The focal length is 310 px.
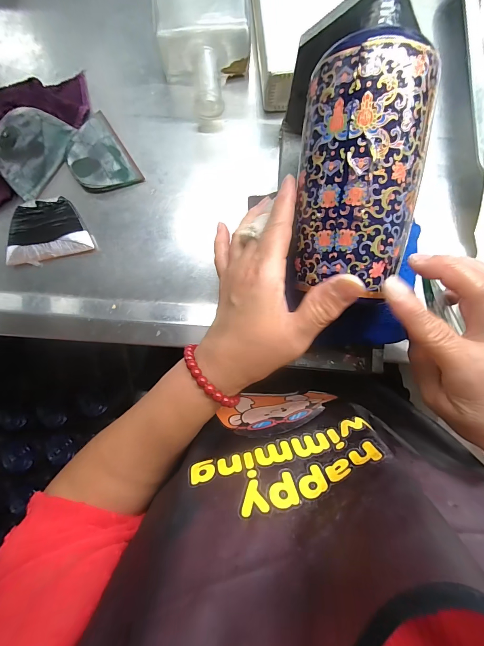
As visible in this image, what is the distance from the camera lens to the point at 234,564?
159 mm

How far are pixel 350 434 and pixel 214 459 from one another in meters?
0.098

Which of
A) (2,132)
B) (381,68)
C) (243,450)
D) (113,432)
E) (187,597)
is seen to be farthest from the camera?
(2,132)

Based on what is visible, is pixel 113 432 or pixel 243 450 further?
pixel 113 432

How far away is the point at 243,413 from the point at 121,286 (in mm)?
179

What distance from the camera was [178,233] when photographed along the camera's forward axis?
0.317m

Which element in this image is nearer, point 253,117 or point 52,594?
point 52,594

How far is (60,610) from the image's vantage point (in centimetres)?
17.0

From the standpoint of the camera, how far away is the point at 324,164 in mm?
199

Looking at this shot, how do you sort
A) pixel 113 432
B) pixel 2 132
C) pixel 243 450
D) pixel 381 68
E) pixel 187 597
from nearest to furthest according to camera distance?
pixel 187 597, pixel 381 68, pixel 243 450, pixel 113 432, pixel 2 132

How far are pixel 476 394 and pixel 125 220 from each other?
33.4 centimetres

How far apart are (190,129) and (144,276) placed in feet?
0.537

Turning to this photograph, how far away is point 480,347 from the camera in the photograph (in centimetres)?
18.8

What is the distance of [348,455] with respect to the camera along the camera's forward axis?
7.84 inches

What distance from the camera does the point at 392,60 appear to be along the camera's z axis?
0.175 metres

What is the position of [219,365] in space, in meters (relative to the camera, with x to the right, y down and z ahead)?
(-0.015, 0.030, 0.215)

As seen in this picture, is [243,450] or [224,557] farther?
[243,450]

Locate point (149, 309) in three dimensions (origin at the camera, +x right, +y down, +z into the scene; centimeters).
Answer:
(-9.3, -1.4, 31.0)

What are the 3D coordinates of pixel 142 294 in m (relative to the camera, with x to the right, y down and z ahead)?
(-0.102, -0.030, 0.315)

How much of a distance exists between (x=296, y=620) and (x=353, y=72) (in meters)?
0.284

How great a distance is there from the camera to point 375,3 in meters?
0.201

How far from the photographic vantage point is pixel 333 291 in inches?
7.31

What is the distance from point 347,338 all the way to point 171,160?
0.256 metres
